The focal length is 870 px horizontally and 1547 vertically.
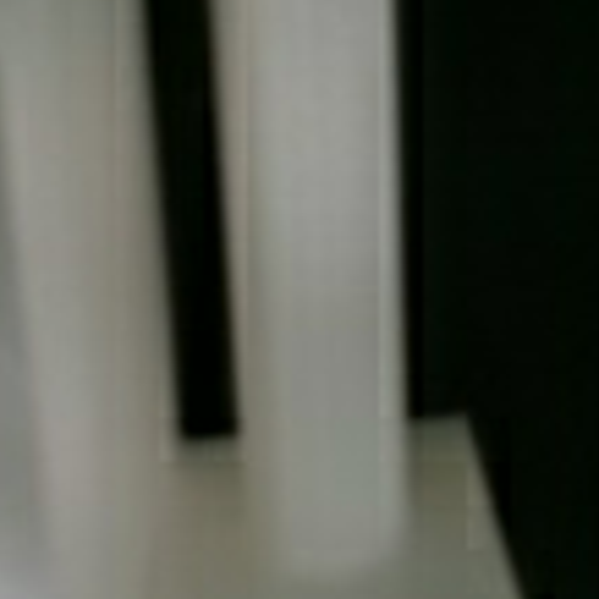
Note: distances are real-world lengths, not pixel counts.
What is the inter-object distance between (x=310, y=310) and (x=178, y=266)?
20 millimetres

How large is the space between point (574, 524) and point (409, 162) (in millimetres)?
30

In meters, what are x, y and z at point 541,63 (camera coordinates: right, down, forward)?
(0.025, -0.014, 0.088)

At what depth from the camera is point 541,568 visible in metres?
0.096

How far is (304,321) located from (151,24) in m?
0.024

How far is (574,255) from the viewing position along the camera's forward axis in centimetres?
9.1

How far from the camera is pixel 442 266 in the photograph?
0.091 metres

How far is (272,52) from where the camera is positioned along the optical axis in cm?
6.6

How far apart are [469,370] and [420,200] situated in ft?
0.039

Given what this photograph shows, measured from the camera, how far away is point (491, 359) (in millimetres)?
93

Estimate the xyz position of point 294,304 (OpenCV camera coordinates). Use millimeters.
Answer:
(0, 0, 68)

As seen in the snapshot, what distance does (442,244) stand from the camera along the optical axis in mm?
91

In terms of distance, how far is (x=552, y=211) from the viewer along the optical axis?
9.0 centimetres

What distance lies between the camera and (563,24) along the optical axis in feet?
0.286

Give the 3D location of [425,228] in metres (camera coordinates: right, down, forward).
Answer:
(0.013, -0.004, 0.091)

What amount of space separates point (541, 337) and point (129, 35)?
45 mm

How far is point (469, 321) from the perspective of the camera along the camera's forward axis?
9.2cm

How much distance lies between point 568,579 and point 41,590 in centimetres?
5.9
